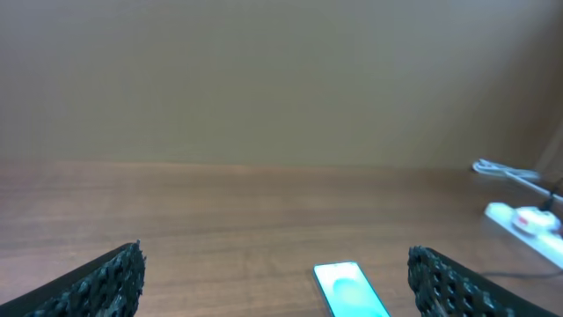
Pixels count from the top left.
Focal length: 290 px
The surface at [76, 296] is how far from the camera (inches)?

It's roughly 2.6 inches from the lens.

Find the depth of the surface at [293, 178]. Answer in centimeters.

Looks like 63.6 centimeters.

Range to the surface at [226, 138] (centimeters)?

It's 63.0 centimeters away.

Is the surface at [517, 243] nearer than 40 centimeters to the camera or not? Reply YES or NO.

NO

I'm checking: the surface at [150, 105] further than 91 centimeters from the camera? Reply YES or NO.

NO

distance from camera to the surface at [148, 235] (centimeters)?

That's 41.3 centimeters.

